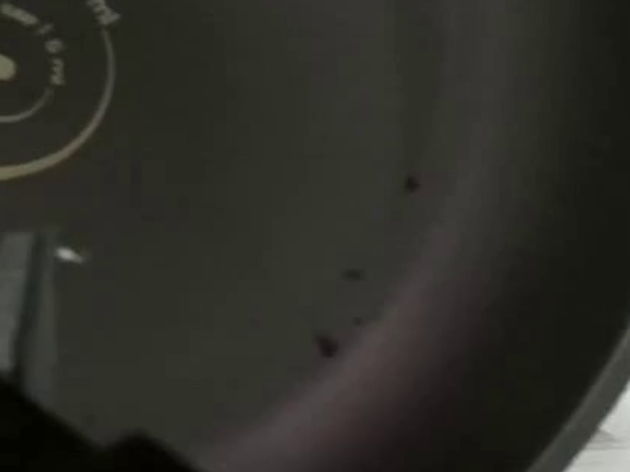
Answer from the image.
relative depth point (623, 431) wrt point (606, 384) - 7.8cm.
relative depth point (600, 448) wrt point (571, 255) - 6.9cm.
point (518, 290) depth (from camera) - 29.2cm.
